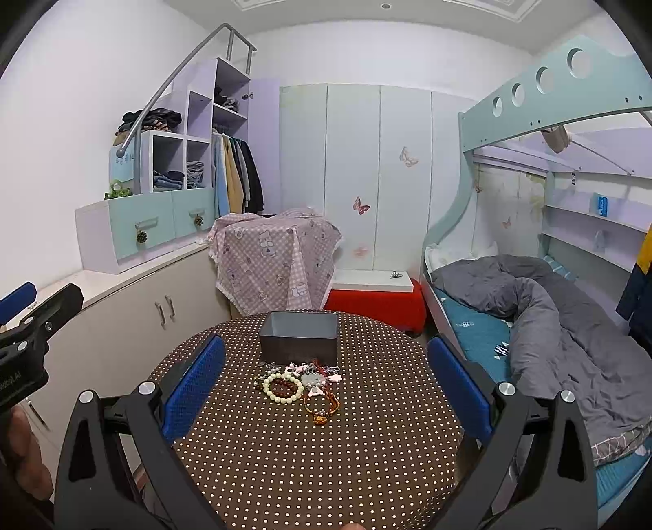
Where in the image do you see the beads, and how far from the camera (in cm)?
[283,387], 39.1 cm

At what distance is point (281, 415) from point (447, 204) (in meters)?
1.811

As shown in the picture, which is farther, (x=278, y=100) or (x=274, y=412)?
(x=278, y=100)

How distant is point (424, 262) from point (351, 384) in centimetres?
154.7

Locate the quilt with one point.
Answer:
(571, 318)

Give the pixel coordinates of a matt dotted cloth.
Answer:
[367, 428]

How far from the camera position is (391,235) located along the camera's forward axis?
72.31 inches

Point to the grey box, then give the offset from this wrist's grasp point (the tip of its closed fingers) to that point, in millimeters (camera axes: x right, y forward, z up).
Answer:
(300, 338), offset (-45, 298, -92)

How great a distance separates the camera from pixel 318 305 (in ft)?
5.178

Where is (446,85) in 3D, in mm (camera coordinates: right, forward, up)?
(935, 1406, 1393)

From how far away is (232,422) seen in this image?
11.94 inches

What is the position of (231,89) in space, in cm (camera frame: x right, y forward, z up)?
(-74.2, 153.3, 139.4)

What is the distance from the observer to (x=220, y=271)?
1265 millimetres

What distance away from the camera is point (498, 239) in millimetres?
1670

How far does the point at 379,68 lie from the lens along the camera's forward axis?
145.5 cm

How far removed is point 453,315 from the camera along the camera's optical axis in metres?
1.150

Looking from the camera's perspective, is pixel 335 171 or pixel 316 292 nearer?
pixel 316 292

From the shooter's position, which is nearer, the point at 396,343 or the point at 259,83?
the point at 396,343

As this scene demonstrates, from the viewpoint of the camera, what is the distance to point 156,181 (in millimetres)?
899

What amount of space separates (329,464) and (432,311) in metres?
1.418

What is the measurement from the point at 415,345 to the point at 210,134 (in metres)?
1.479
